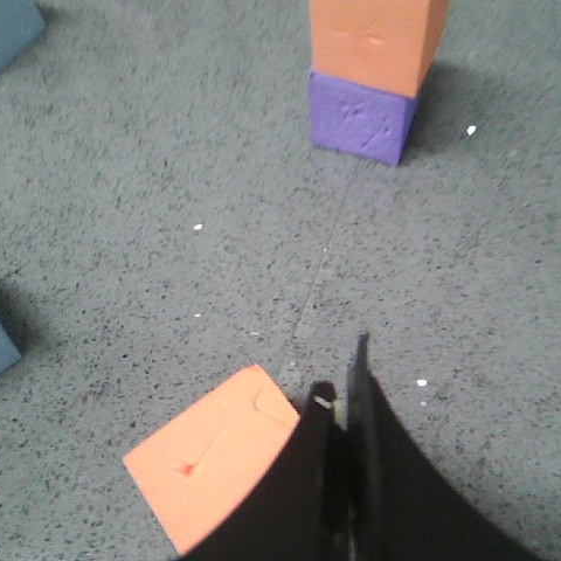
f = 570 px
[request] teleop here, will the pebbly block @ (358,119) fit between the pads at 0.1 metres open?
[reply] Yes
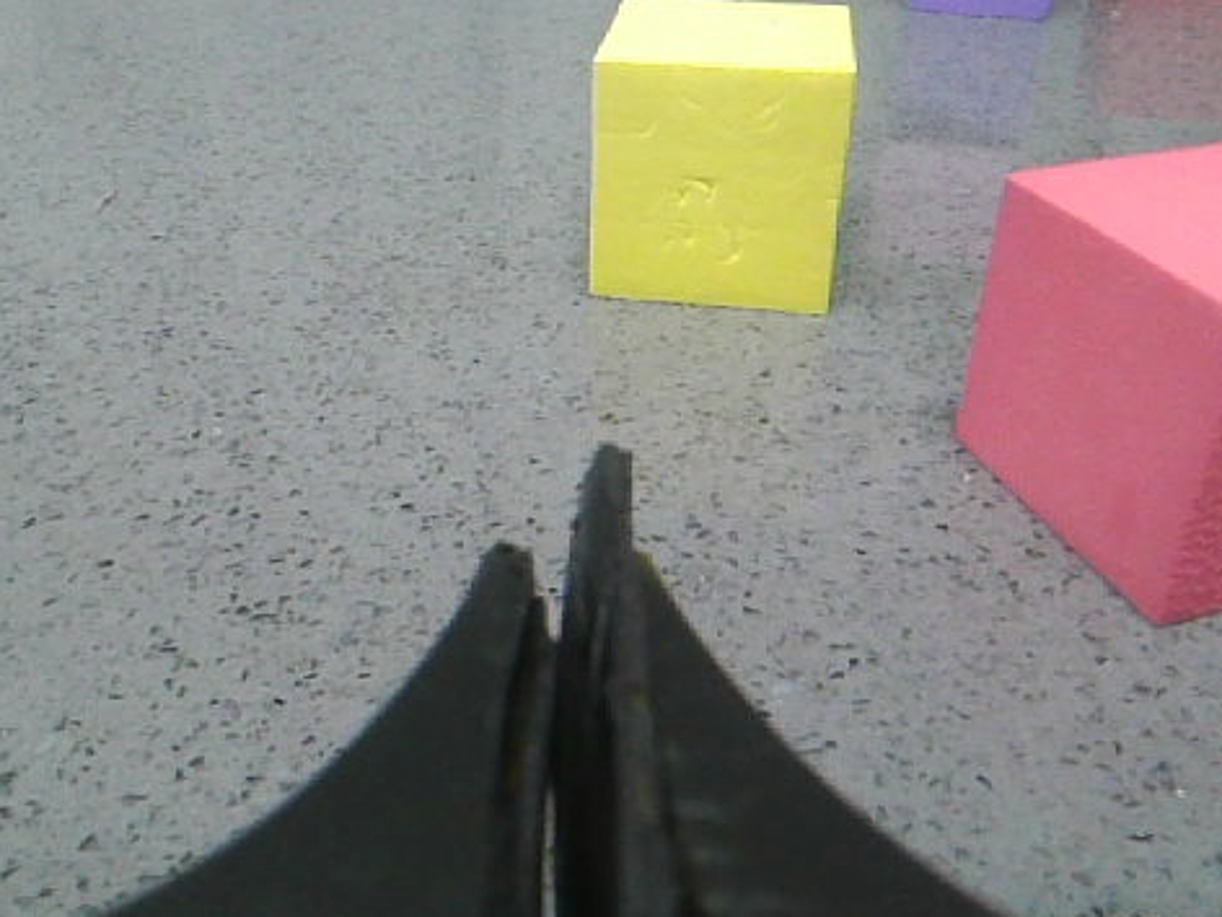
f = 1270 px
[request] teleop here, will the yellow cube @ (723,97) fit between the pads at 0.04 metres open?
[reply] No
